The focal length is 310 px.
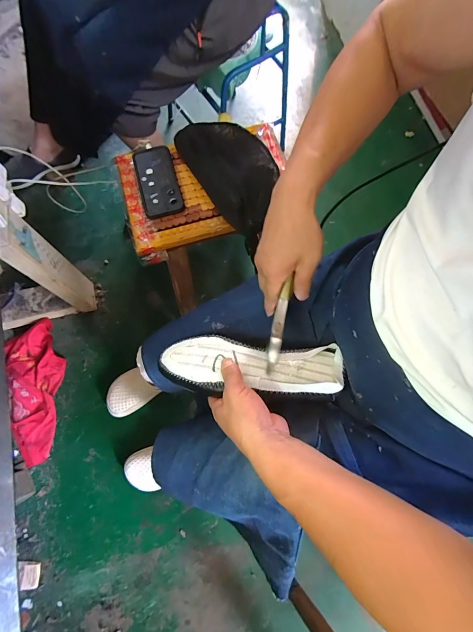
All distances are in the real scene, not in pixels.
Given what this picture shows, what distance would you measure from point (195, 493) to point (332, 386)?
0.792 feet

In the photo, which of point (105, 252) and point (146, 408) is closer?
point (146, 408)

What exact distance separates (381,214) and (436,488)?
64.7 cm

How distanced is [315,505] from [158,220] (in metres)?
0.544

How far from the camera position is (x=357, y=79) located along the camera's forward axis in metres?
0.321

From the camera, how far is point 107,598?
0.811 meters

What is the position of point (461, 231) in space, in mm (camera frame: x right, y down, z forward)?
(184, -69, 251)

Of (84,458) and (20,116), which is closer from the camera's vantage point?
(84,458)

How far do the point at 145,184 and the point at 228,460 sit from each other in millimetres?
539

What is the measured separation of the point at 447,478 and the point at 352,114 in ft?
1.338

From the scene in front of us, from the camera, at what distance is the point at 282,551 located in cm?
40.0

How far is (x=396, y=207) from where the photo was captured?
0.765m

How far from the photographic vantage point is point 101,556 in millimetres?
836

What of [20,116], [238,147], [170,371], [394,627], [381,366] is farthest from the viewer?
[20,116]

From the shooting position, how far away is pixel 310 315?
17.59 inches

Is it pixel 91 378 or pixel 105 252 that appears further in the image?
pixel 105 252

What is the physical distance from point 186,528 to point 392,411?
2.564ft

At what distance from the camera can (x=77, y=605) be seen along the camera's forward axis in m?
0.806

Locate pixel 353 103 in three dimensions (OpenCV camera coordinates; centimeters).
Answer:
(12.5, -22.6, 32.6)

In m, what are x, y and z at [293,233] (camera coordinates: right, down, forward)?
(0.063, -0.091, 0.338)

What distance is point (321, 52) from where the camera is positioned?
61.84 inches

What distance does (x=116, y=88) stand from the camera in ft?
2.445

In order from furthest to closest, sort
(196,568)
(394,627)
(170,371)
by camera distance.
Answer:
(196,568), (170,371), (394,627)
